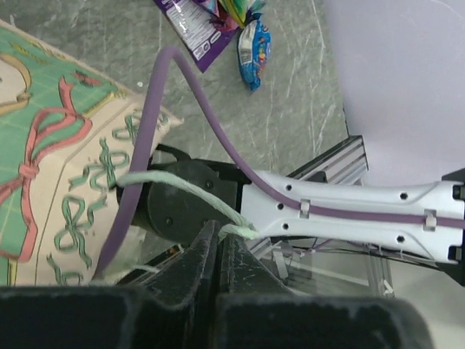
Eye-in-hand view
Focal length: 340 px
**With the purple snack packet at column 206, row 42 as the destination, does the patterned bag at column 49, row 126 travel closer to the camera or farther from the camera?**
Farther

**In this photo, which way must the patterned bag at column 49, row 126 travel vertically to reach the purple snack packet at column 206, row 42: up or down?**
Up

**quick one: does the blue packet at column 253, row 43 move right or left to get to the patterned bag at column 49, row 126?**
Left

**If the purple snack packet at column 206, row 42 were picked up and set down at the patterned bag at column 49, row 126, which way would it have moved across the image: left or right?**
Left

